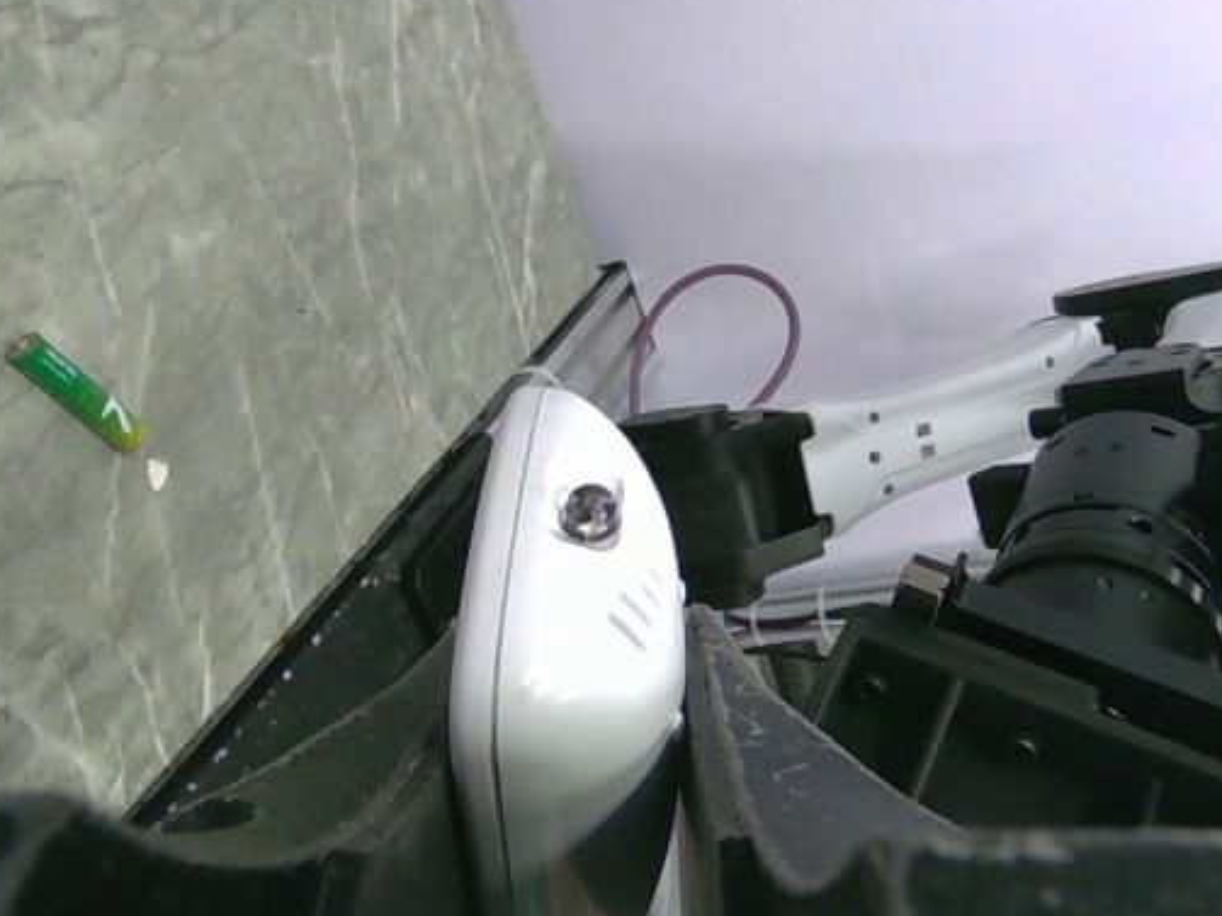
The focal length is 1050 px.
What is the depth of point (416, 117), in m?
0.516
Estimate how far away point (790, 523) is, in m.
0.461
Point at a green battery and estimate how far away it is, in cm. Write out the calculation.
Location: (42, 363)
Edges: (14, 340), (142, 444)
Size in the image = sqrt((142 - 14)**2 + (444 - 340)**2) = 165 px
Real size ~ 4.5 cm
Distance from the camera = focal length * real size / size in the image = 1050 * 4.5 / 165 = 28.6 cm
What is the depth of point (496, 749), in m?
0.088
